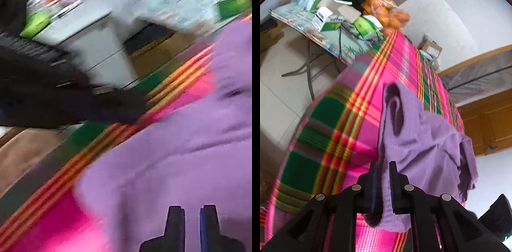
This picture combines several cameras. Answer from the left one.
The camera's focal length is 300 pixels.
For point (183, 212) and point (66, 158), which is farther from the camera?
point (66, 158)
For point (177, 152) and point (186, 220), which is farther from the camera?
point (177, 152)
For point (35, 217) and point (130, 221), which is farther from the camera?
point (35, 217)
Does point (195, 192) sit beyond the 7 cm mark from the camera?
yes
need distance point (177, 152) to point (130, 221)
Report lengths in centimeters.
5.5 cm
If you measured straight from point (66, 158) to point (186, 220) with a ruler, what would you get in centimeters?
13.0 cm
